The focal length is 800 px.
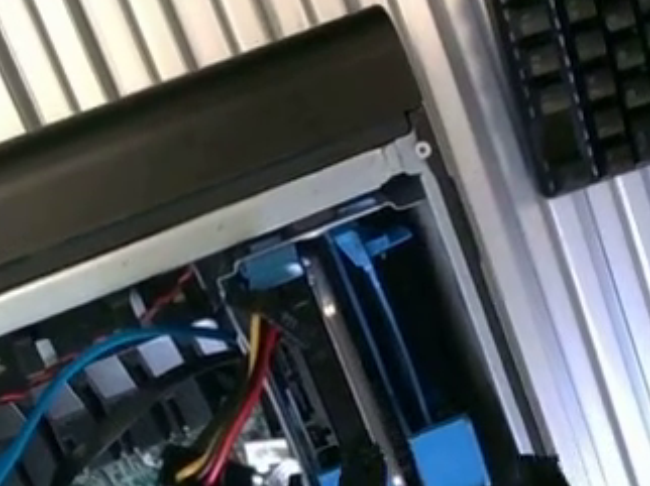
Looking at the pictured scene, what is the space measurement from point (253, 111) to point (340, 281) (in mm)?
84

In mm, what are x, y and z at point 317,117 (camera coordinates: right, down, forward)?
(-2, -35, 222)

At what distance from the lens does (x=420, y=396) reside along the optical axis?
283 mm

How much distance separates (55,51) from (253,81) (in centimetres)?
19.5

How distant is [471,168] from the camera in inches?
15.85

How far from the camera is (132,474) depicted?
0.40 meters

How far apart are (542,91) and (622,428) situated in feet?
0.66

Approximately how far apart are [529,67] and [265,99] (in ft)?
0.61

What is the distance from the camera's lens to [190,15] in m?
0.38

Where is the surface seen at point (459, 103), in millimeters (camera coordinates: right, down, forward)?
(68, -71, 395)

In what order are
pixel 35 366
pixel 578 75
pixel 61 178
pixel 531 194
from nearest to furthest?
pixel 61 178
pixel 35 366
pixel 578 75
pixel 531 194

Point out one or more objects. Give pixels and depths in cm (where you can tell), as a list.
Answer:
- blue data cable [25,444]
- disk [392,329]: 27.6 cm

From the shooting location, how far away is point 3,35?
0.37 meters

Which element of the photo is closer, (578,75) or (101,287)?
(101,287)

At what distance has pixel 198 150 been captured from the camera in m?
0.22

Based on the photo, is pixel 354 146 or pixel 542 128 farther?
pixel 542 128

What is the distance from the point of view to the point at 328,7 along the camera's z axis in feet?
1.25

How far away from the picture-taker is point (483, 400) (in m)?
0.29
